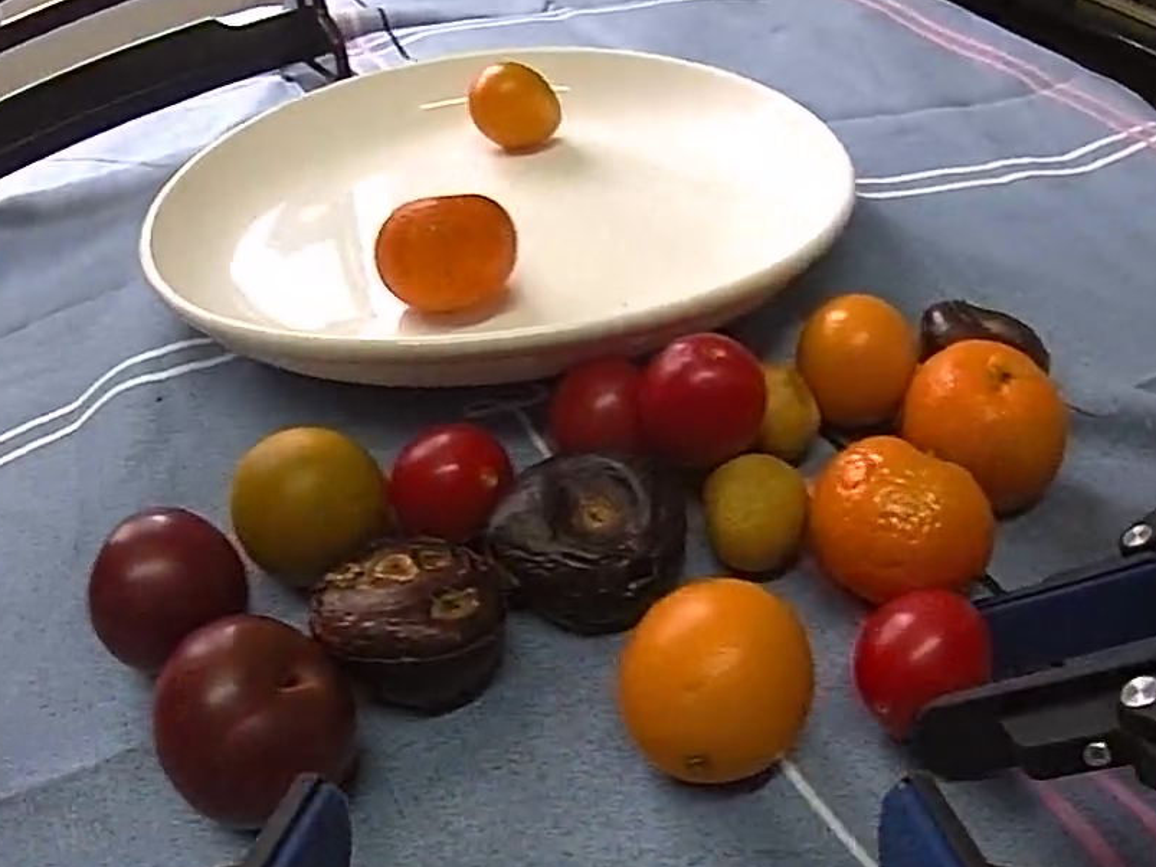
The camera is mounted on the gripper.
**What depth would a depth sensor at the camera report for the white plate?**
~32.6 cm

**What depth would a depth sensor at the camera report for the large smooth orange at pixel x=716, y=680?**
~15.9 cm

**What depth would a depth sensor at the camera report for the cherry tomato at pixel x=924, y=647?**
~16.4 cm

